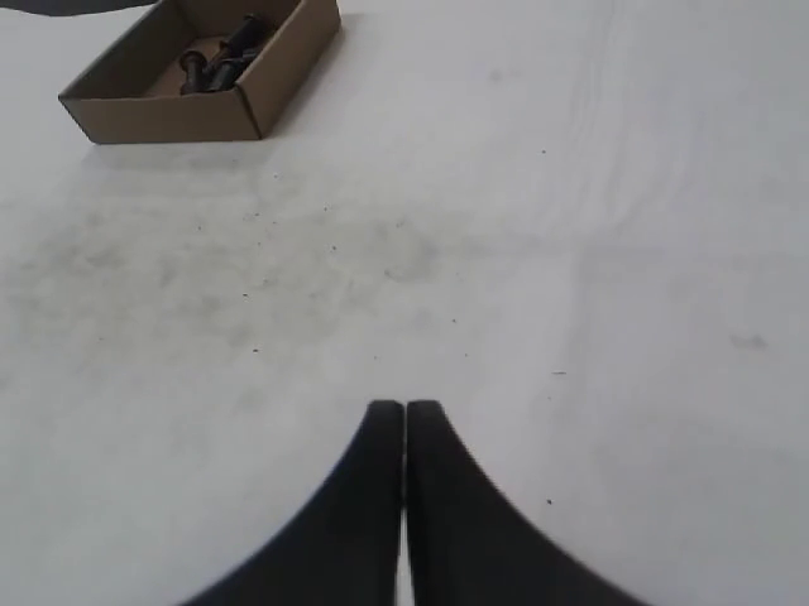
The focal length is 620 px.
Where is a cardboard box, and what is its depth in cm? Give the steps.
Pixel: (124, 100)
Edges: (83, 73), (309, 68)
Size in the image = √((309 − 83)² + (73 − 68)²) = 226 px
Real size ≈ 16.6 cm
Distance from the camera = focal length × real size ÷ size in the image = 620 × 16.6 ÷ 226 = 45.5 cm
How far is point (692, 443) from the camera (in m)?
0.211
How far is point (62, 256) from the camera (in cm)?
37.0
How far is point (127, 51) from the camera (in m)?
0.487
